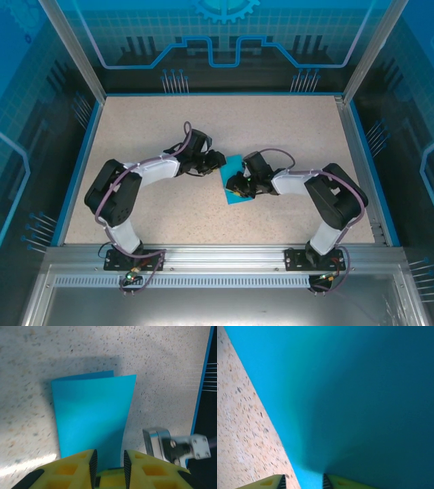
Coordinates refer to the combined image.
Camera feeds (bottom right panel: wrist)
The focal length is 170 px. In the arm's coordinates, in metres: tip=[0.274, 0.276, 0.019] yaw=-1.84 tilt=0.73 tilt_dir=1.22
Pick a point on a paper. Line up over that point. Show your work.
Paper: pixel (357, 379)
Spot straight below the gripper: (314, 474)
Gap right in the image ≈ 0.019 m
Gap up in the image ≈ 0.057 m
Image right, in the arm's axes = (cos(yaw), sin(yaw)) = (cos(-1.84), sin(-1.84)) = (-0.266, -0.964)
Image up, in the arm's axes = (-sin(yaw), cos(yaw)) = (0.964, -0.266)
Move = gap right × image right + gap up × image up = 0.019 × (-0.266, -0.964) + 0.057 × (0.964, -0.266) = (0.050, -0.033) m
Goal = tip + move = (0.274, 0.276) + (0.050, -0.033) = (0.324, 0.243) m
Distance to move = √(0.050² + (-0.033)²) = 0.060 m
Lined up before the move (within 0.02 m)? 0.060 ≥ 0.02, so no
